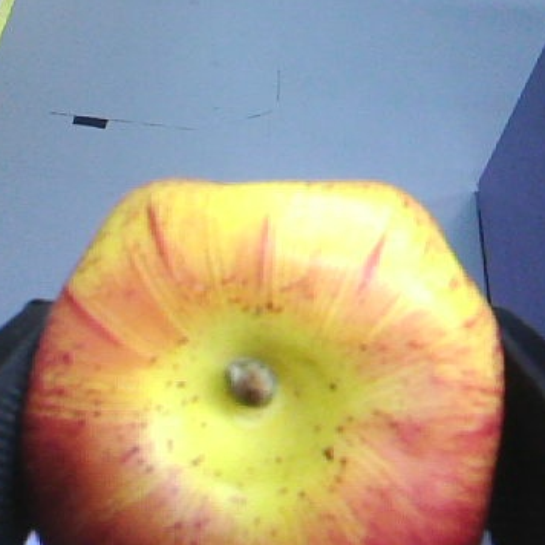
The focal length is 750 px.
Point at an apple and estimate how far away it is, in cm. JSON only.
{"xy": [267, 375], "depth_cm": 10.5}
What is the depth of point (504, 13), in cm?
165.3
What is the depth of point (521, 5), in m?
1.67
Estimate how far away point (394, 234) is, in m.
0.11
